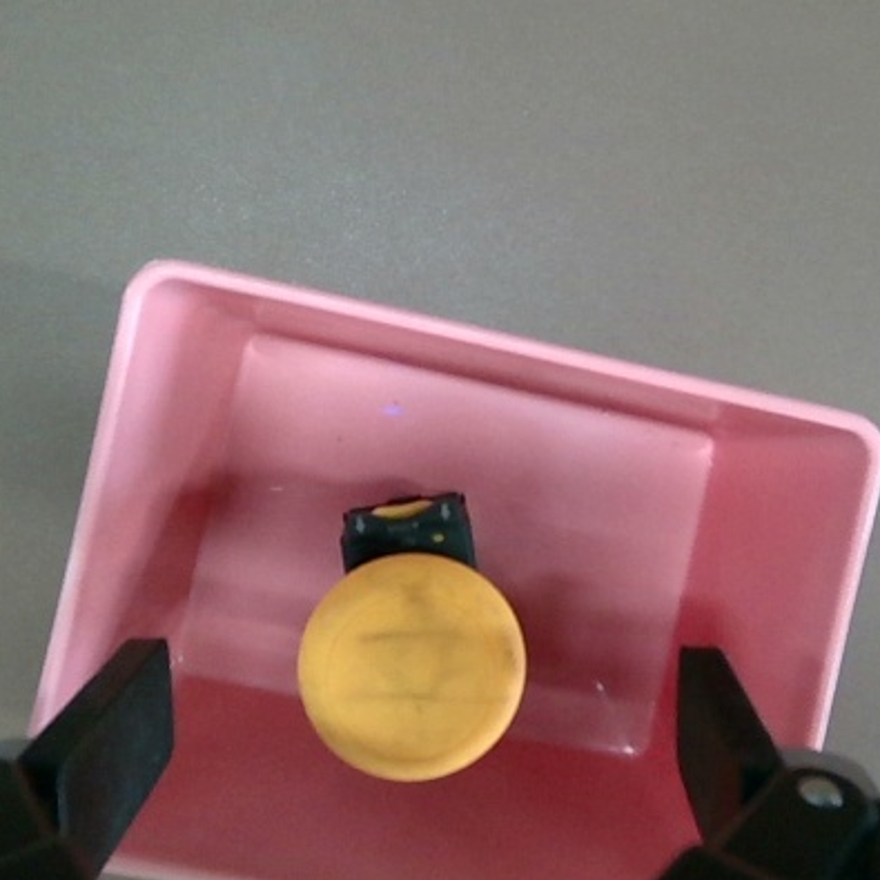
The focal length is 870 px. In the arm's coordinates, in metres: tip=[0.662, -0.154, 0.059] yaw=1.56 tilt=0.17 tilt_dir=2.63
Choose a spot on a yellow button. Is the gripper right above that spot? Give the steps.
Yellow button: at (411, 671)
Going straight down, the gripper lands at: (432, 667)
Offset right in the image ~ -0.003 m
Offset up in the image ~ 0.006 m
Image right, in the arm's axes = (cos(yaw), sin(yaw)) = (cos(1.56), sin(1.56)) = (0.011, 1.000)
Image up, in the arm's axes = (-sin(yaw), cos(yaw)) = (-1.000, 0.011)
Move = offset right * image right + offset up * image up = -0.003 * (0.011, 1.000) + 0.006 * (-1.000, 0.011) = (-0.006, -0.003) m
Goal = tip + move = (0.662, -0.154) + (-0.006, -0.003) = (0.656, -0.157) m
Distance to move = sqrt((-0.006)**2 + (-0.003)**2) = 0.007 m
Lined up (within 0.02 m)? 0.007 < 0.02, so yes
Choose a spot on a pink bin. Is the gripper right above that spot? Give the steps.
Pink bin: at (658, 511)
Going straight down, the gripper lands at: (432, 667)
Offset right in the image ~ 0.062 m
Offset up in the image ~ 0.020 m
Image right, in the arm's axes = (cos(yaw), sin(yaw)) = (cos(1.56), sin(1.56)) = (0.011, 1.000)
Image up, in the arm's axes = (-sin(yaw), cos(yaw)) = (-1.000, 0.011)
Move = offset right * image right + offset up * image up = 0.062 * (0.011, 1.000) + 0.020 * (-1.000, 0.011) = (-0.019, 0.062) m
Goal = tip + move = (0.662, -0.154) + (-0.019, 0.062) = (0.643, -0.092) m
Distance to move = sqrt((-0.019)**2 + 0.062**2) = 0.065 m
Lined up (within 0.02 m)? 0.065 >= 0.02, so no
